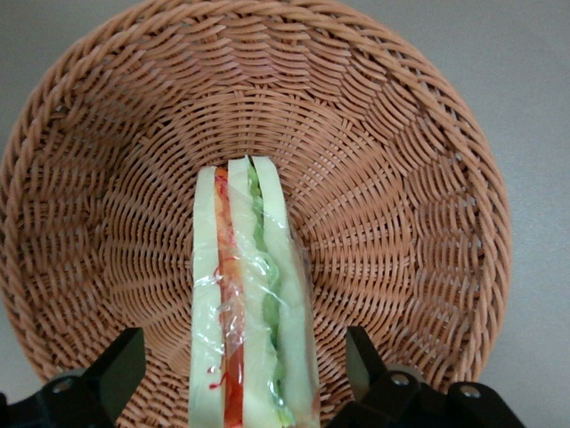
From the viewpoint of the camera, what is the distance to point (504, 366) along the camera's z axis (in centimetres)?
23.8

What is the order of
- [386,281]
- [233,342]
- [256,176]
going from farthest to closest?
[386,281], [256,176], [233,342]

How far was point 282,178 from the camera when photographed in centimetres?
22.3

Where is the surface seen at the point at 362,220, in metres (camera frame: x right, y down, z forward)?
(0.047, 0.001, 0.219)

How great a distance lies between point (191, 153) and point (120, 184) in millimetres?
56

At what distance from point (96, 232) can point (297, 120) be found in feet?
0.524

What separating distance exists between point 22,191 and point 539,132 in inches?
12.27

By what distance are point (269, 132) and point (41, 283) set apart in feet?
0.568

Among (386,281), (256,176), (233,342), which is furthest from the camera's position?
(386,281)

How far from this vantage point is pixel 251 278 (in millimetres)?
153

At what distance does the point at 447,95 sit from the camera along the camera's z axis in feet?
0.543

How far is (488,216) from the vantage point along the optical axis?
169mm

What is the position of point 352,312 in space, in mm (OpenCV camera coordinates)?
(43, 62, 228)

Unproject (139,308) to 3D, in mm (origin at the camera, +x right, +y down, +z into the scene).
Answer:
(-106, 64, 246)

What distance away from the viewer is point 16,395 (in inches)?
11.42

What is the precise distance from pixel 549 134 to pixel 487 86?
48 mm

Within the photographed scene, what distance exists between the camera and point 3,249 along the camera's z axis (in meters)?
0.203

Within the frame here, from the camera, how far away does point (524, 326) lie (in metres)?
0.232

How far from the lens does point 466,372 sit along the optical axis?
18.4 centimetres

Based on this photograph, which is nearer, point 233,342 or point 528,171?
point 233,342

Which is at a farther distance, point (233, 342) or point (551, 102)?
point (551, 102)

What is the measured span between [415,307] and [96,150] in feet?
0.748

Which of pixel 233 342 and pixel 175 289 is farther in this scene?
pixel 175 289
